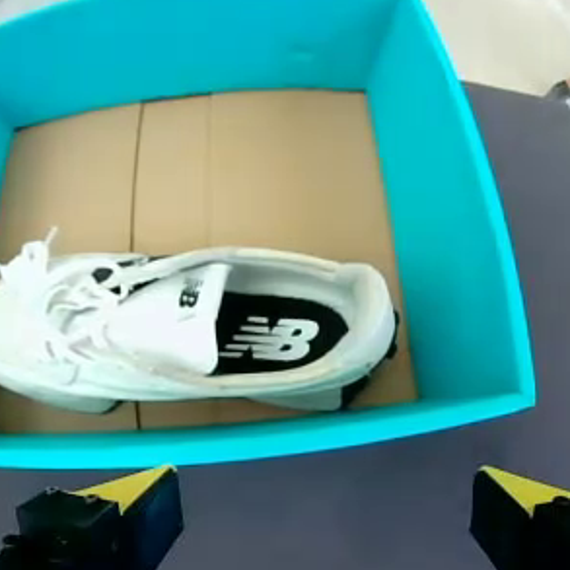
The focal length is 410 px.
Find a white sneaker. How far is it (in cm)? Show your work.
Position in the image: (176, 333)
Opposite edges: (178, 400), (185, 254)
Size in the image = sqrt((185 - 178)^2 + (400 - 254)^2) = 146 px
Actual size ≈ 7.2 cm
Distance from the camera = focal length * actual size / size in the image = 410 * 7.2 / 146 = 20.2 cm
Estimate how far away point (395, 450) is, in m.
0.299
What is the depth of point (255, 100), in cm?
32.5
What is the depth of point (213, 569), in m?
0.260
